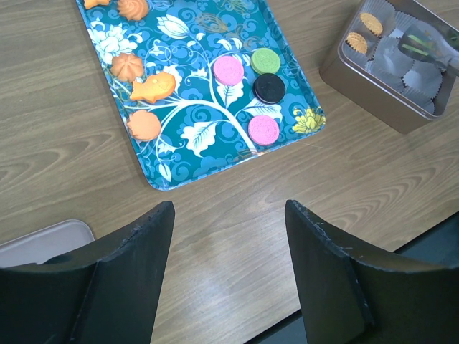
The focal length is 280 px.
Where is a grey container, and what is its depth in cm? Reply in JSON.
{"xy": [343, 74], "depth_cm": 41.3}
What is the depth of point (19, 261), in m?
0.293
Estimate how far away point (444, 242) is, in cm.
41.4
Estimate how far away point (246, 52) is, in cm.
41.7
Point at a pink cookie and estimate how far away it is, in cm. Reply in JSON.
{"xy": [228, 69], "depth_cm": 39.9}
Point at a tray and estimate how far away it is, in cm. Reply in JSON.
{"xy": [182, 35], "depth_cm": 40.0}
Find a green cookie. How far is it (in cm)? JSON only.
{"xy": [265, 61], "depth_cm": 41.1}
